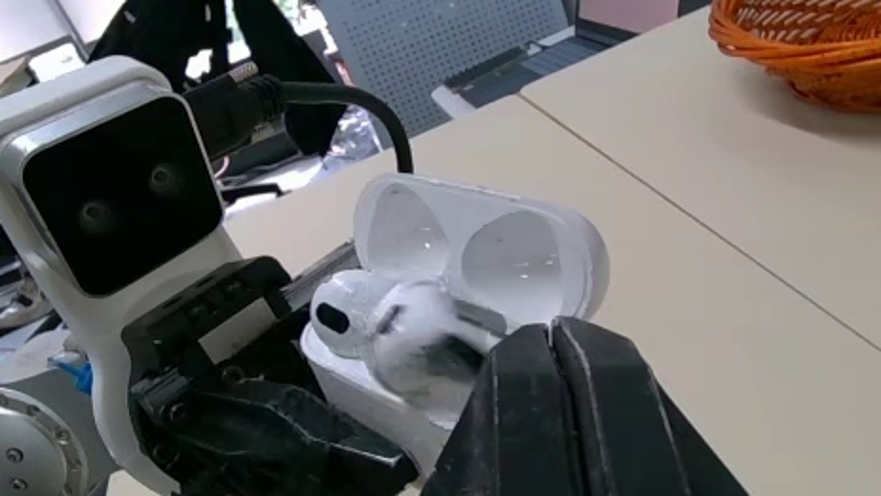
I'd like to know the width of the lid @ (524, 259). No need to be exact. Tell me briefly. The width across the lid @ (524, 259) works out to 2 centimeters.
